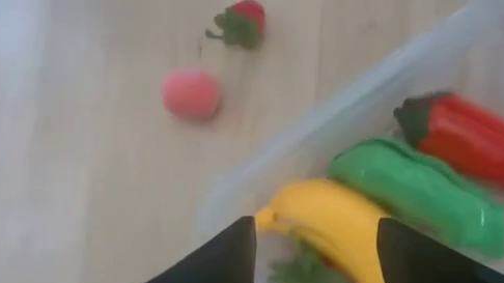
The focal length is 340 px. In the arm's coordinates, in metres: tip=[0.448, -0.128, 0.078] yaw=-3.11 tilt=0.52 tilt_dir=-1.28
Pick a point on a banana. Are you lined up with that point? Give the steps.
Banana: pixel (335, 233)
Where the gripper would land: (319, 241)
Error right in the image ≈ 0.008 m
Error up in the image ≈ 0.004 m
Image right, in the arm's axes = (cos(yaw), sin(yaw)) = (cos(-3.11), sin(-3.11)) = (-1.000, -0.032)
Image up, in the arm's axes = (-sin(yaw), cos(yaw)) = (0.032, -1.000)
Move = error right × image right + error up × image up = 0.008 × (-1.000, -0.032) + 0.004 × (0.032, -1.000) = (-0.008, -0.004) m
Goal = tip + move = (0.448, -0.128) + (-0.008, -0.004) = (0.440, -0.132) m
Length of the move = √((-0.008)² + (-0.004)²) = 0.009 m
Lined up (within 0.02 m)? 0.009 < 0.02, so yes
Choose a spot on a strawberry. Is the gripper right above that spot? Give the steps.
Strawberry: pixel (307, 278)
Where the gripper would land: (319, 241)
Error right in the image ≈ -0.006 m
Error up in the image ≈ -0.017 m
Image right, in the arm's axes = (cos(yaw), sin(yaw)) = (cos(-3.11), sin(-3.11)) = (-1.000, -0.032)
Image up, in the arm's axes = (-sin(yaw), cos(yaw)) = (0.032, -1.000)
Move = error right × image right + error up × image up = -0.006 × (-1.000, -0.032) + (-0.017) × (0.032, -1.000) = (0.005, 0.017) m
Goal = tip + move = (0.448, -0.128) + (0.005, 0.017) = (0.453, -0.111) m
Length of the move = √(0.005² + 0.017²) = 0.018 m
Lined up (within 0.02 m)? 0.018 < 0.02, so yes
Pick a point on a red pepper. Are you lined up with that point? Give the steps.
Red pepper: pixel (480, 150)
Where the gripper would land: (319, 241)
Error right in the image ≈ 0.075 m
Error up in the image ≈ 0.042 m
Image right, in the arm's axes = (cos(yaw), sin(yaw)) = (cos(-3.11), sin(-3.11)) = (-1.000, -0.032)
Image up, in the arm's axes = (-sin(yaw), cos(yaw)) = (0.032, -1.000)
Move = error right × image right + error up × image up = 0.075 × (-1.000, -0.032) + 0.042 × (0.032, -1.000) = (-0.074, -0.044) m
Goal = tip + move = (0.448, -0.128) + (-0.074, -0.044) = (0.374, -0.172) m
Length of the move = √((-0.074)² + (-0.044)²) = 0.086 m
Lined up (within 0.02 m)? 0.086 ≥ 0.02, so no
